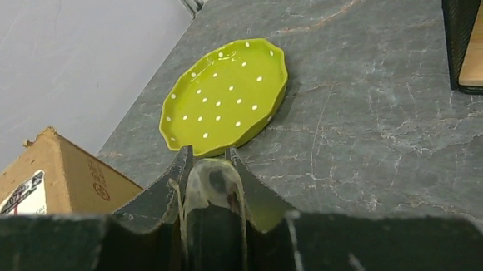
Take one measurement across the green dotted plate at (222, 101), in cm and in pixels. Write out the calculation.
Physical size ≈ 19.1 cm
Edges: (168, 146), (282, 51)
Apparent size = sqrt((282 - 168)^2 + (146 - 51)^2) = 148 px
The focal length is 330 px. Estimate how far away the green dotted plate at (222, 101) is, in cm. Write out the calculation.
Depth = focal length * physical size / apparent size = 330 * 19.1 / 148 = 42.6 cm
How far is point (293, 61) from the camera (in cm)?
42.6
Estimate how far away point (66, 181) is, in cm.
19.3
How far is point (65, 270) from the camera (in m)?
0.031
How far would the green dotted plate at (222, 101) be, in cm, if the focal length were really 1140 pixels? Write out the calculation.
Depth = focal length * physical size / apparent size = 1140 * 19.1 / 148 = 147.1 cm
